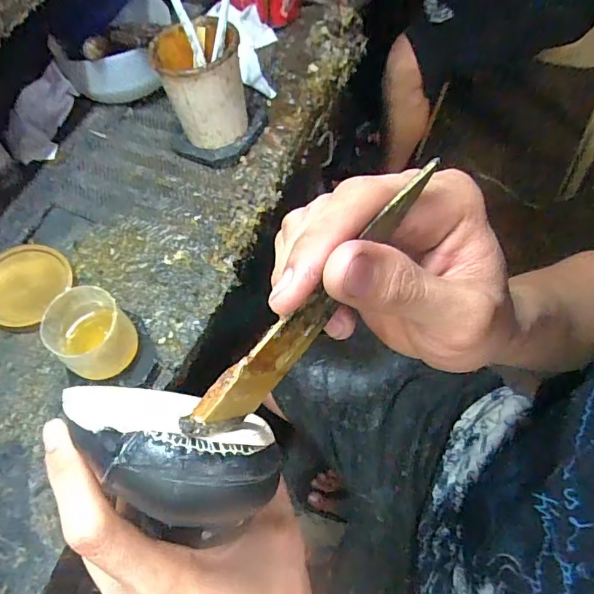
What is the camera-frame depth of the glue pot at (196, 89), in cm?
52.7
